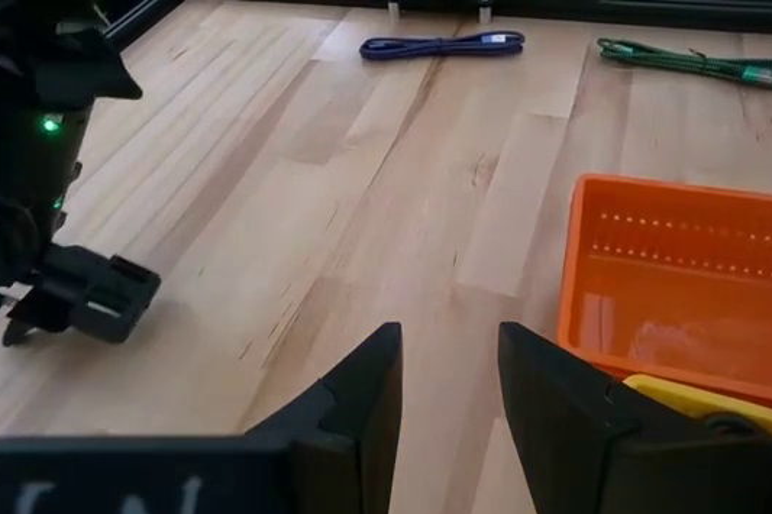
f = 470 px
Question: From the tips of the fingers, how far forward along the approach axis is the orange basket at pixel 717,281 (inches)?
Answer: 6.6 inches

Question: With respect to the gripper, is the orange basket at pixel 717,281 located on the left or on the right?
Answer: right

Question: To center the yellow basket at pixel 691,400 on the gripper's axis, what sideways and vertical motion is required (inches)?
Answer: 4.0 inches right, then 2.3 inches down

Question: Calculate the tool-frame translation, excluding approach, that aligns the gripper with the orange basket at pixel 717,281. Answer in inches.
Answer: 6.9 inches right, then 2.0 inches down

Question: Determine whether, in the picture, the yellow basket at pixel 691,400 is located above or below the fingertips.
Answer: below

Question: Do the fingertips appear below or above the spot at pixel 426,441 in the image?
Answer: above

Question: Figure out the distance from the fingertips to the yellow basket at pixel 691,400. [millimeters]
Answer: 130 millimeters

